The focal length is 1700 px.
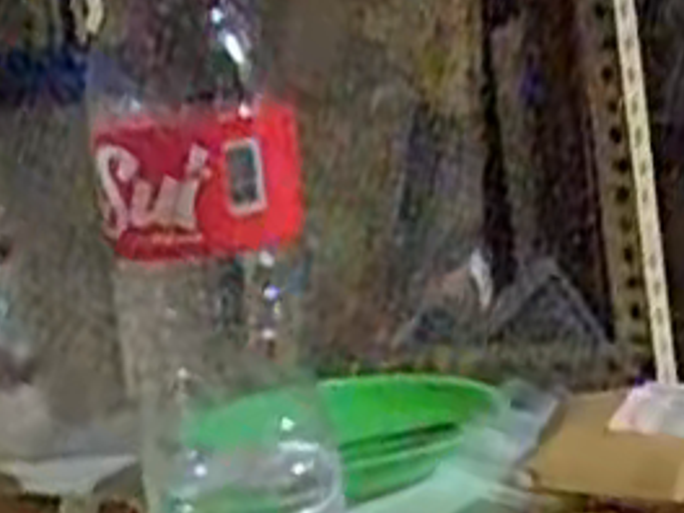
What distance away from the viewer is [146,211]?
707mm

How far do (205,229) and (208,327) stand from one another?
0.190 ft

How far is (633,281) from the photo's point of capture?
110.0cm

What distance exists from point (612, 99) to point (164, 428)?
0.438 meters

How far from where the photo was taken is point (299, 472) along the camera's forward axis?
0.750 meters

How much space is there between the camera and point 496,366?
118.0 cm

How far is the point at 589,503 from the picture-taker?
691 millimetres

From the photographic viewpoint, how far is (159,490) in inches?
29.26

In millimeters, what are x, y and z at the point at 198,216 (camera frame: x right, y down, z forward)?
(-59, -16, 697)

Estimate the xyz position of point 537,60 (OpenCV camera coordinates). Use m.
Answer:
(0.161, -0.160, 1.399)

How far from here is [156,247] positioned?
0.705 m

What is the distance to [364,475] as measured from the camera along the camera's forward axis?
931mm

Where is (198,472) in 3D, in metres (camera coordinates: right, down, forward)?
(-0.063, 0.095, 0.744)

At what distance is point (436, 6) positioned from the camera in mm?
1353
